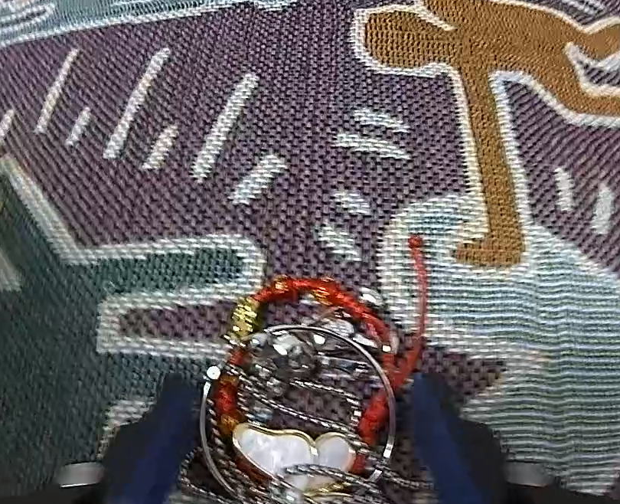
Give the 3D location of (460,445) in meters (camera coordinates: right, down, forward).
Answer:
(0.029, 0.037, 0.083)

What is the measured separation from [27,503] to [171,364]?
6.7 cm

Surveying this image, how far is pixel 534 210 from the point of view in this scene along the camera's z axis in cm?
14.9

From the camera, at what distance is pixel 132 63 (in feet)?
0.613

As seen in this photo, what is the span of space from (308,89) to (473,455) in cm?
14.2

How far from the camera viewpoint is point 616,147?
0.533 feet

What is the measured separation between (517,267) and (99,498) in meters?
0.130

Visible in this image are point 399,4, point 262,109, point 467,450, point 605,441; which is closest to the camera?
point 467,450

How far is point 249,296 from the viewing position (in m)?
0.132

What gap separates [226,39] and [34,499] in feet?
0.615

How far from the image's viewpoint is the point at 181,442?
0.092 m

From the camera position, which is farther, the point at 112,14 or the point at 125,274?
the point at 112,14

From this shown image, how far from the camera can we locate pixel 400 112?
0.169m

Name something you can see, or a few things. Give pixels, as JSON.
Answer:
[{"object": "bracelet", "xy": [230, 402]}]

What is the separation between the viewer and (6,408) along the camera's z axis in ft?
0.392

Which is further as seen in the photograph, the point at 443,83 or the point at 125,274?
the point at 443,83

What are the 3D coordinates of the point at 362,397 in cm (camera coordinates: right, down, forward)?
(1.4, 3.9, 12.3)

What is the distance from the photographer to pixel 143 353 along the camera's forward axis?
12.9 cm
